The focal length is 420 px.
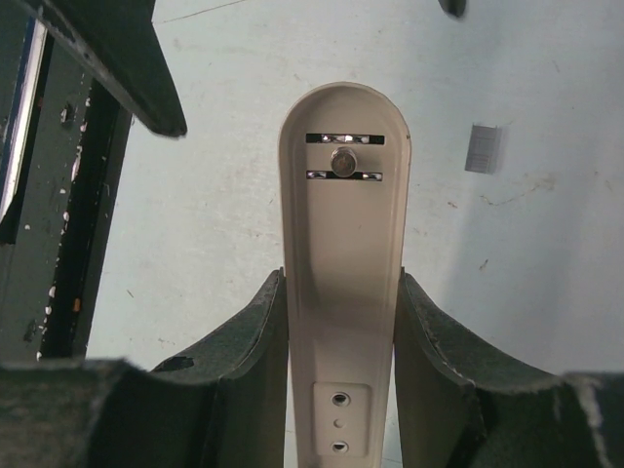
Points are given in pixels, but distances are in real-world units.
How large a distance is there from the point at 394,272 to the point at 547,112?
0.505 ft

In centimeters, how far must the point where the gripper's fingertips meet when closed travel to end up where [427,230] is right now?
10.3

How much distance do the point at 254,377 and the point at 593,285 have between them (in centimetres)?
20.8

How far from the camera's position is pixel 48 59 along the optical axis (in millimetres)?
315

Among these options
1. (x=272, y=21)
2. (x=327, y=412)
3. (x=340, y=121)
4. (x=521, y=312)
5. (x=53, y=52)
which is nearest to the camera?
(x=340, y=121)

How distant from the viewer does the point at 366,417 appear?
0.521 ft

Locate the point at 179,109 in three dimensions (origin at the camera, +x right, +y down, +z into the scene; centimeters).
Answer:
(-3.9, -3.7, 12.9)

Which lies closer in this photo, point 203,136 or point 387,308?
point 387,308

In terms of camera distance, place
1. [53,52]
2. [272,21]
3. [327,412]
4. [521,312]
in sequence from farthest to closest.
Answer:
[53,52]
[272,21]
[521,312]
[327,412]

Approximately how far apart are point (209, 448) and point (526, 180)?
0.216 metres

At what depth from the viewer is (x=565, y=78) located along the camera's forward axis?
0.215m

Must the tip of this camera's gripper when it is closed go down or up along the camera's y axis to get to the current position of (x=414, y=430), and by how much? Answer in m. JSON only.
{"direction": "down", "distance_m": 0.028}

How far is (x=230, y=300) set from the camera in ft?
0.885

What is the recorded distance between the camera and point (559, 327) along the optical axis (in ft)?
0.697

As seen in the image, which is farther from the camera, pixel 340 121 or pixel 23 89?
pixel 23 89

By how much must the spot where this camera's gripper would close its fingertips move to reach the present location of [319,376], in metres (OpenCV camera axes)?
(-0.009, 0.036, 0.007)

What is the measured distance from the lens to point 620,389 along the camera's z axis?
3.1 centimetres

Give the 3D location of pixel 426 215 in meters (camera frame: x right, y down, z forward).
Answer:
(0.065, -0.010, 0.235)

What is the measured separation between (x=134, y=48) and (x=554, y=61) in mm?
210

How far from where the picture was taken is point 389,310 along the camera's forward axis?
13.9 cm

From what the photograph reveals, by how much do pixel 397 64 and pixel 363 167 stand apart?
0.147 meters

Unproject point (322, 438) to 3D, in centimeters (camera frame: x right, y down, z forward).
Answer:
(0.4, 8.1, 16.6)

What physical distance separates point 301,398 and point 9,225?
0.274 metres

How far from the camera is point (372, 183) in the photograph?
0.125 meters

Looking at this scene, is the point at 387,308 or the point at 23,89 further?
the point at 23,89

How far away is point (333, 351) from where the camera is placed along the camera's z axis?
15.0 cm

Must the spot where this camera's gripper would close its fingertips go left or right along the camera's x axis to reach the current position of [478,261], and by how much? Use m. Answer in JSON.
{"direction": "right", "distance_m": 0.080}
